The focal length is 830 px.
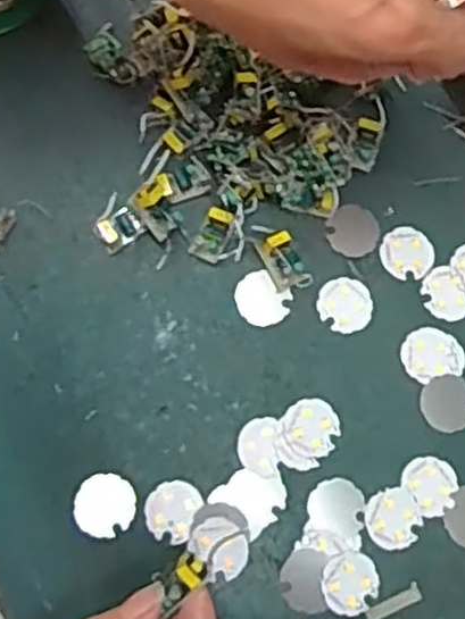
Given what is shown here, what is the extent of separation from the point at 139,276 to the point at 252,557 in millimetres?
129

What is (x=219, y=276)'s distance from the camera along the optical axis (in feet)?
1.242

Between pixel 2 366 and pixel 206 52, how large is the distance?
0.553 feet

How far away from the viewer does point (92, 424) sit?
365 mm

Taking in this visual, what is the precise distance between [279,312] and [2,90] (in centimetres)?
16.9

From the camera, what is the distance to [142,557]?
0.356 metres

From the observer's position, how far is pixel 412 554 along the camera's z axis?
1.199 feet

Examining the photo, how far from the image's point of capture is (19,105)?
15.19 inches

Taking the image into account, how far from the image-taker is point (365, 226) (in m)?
0.388

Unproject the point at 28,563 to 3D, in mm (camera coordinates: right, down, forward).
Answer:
(-84, 103, 352)

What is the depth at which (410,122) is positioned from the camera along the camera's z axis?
39.7 centimetres

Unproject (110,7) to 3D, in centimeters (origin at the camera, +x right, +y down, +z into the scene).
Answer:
(-6.0, -14.9, 39.4)

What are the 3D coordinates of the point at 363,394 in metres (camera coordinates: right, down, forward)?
(0.057, 0.037, 0.374)

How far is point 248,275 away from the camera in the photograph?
37.9 cm

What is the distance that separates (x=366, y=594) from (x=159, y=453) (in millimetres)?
103

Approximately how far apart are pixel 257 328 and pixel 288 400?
3.4 cm

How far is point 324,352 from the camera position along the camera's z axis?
0.377m

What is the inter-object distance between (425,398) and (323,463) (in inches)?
2.13
